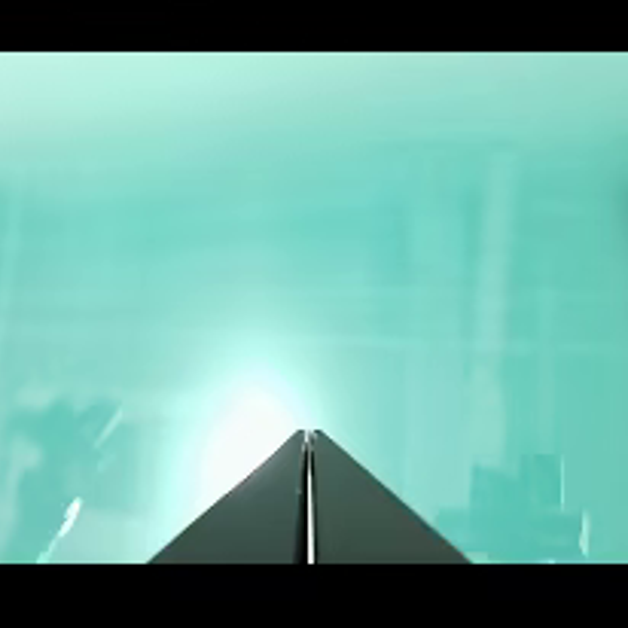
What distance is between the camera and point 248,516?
0.387ft

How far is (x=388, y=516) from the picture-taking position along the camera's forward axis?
12.1 centimetres

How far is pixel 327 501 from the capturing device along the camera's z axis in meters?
0.143

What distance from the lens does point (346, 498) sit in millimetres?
130

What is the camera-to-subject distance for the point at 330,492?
0.141m

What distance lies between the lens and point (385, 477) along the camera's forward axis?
1.296 ft

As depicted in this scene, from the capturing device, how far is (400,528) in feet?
0.381

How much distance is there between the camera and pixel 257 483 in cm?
13.4
